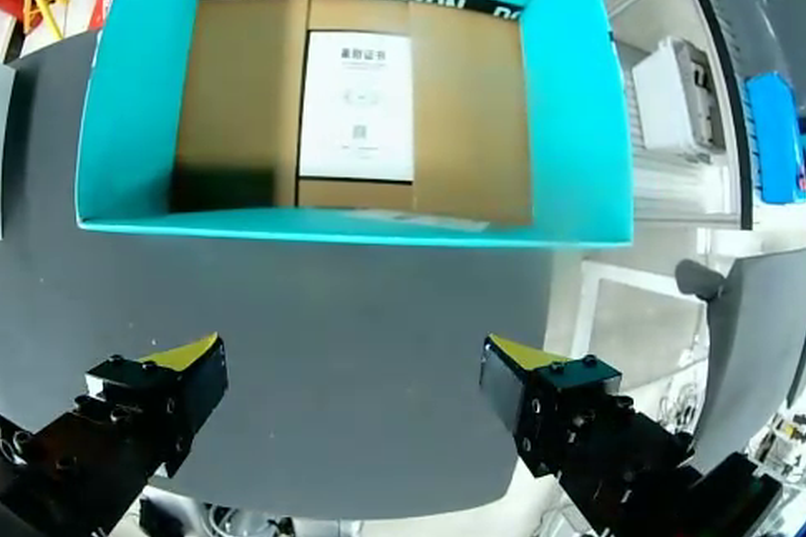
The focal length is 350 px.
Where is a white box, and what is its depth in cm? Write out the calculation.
Location: (357, 130)
Edges: (303, 103), (412, 108)
Apparent size = sqrt((412 - 303)^2 + (108 - 103)^2) = 109 px
Real size ≈ 11.3 cm
Distance from the camera = focal length * real size / apparent size = 350 * 11.3 / 109 = 36.3 cm
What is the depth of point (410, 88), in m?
0.346
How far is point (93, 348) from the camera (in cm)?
34.5
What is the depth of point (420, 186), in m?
0.343
